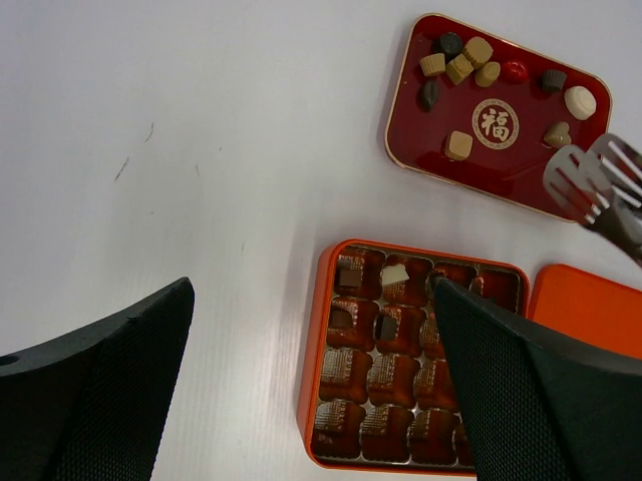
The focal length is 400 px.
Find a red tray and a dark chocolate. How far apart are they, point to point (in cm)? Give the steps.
Red tray: pixel (507, 172), depth ≈ 40.7 cm
Dark chocolate: pixel (448, 44), depth ≈ 39.2 cm
Difference across the image ≈ 14.2 cm
Depth difference = 40.7 - 39.2 = 1.5 cm
Straight-line distance = sqrt(difference across the image^2 + depth difference^2) = sqrt(14.2^2 + 1.5^2) = 14.3 cm
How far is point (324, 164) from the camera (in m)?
0.372
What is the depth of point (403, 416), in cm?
35.5
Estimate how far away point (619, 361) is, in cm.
7.4
